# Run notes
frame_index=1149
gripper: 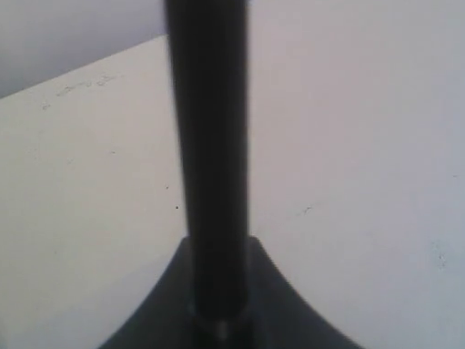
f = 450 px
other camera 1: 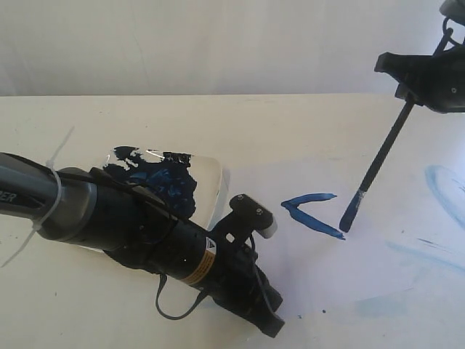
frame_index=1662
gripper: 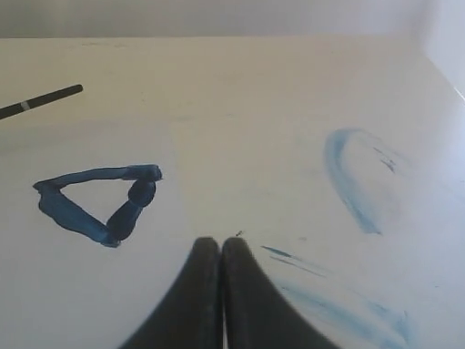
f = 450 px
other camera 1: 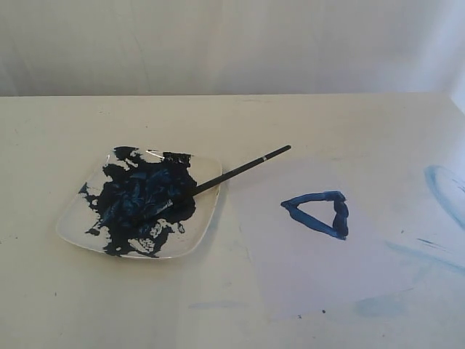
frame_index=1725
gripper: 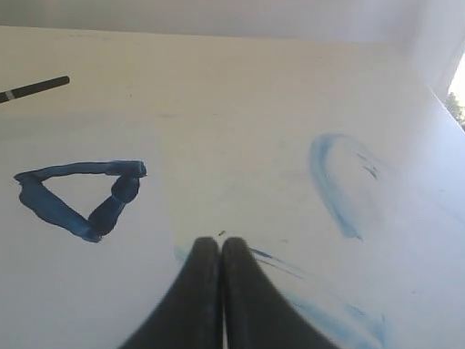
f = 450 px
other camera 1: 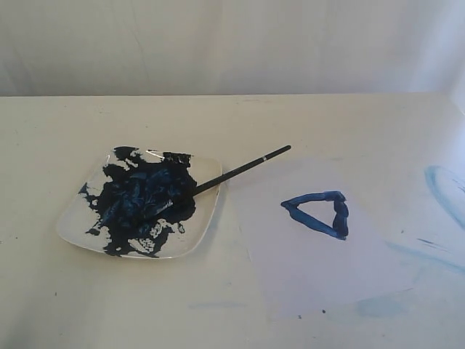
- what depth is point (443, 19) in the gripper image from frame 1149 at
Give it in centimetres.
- ~37.5cm
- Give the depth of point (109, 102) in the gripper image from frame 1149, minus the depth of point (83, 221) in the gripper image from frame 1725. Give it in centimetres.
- 10.7cm
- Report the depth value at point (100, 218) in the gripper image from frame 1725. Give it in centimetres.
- ~36.1cm
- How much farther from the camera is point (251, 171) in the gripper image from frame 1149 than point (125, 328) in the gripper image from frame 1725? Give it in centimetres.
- 8.4cm
